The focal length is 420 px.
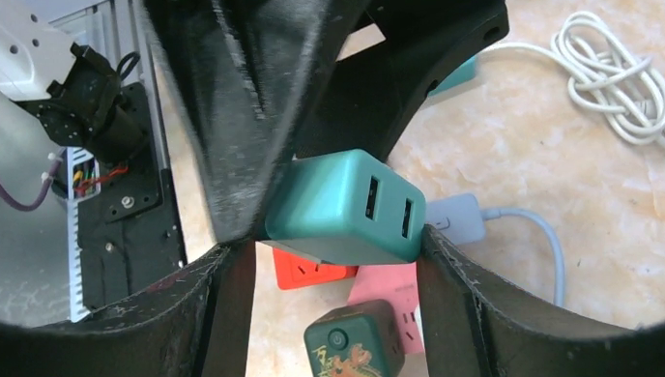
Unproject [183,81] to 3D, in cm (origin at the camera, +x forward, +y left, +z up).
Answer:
(12.3, 4.4, 3.1)

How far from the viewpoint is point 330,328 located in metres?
0.300

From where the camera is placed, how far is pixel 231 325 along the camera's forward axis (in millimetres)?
105

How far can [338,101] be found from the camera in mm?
175

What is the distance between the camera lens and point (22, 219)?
52.0cm

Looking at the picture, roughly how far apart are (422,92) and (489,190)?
0.286 meters

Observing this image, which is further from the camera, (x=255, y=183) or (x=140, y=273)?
(x=140, y=273)

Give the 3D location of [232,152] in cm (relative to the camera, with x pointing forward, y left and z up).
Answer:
(11.6, 2.7, 1.0)

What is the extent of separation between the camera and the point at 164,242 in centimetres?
47.2

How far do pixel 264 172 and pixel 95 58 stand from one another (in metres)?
0.406

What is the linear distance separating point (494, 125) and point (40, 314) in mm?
530

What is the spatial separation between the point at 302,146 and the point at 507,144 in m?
0.328

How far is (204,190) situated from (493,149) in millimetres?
382

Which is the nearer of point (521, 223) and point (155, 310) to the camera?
point (155, 310)

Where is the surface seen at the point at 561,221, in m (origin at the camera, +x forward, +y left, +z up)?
(0.392, -0.220, -0.032)

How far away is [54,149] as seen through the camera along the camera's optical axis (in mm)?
563

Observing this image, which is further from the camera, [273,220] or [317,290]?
[317,290]

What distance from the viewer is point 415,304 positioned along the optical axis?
336 mm

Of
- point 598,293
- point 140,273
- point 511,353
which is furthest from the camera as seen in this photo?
point 140,273

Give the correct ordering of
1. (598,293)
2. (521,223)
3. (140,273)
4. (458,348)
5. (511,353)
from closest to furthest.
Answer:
1. (511,353)
2. (458,348)
3. (598,293)
4. (521,223)
5. (140,273)

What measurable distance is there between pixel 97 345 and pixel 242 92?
0.260 ft

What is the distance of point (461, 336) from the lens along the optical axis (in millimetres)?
90

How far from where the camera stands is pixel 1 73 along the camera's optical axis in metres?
0.371
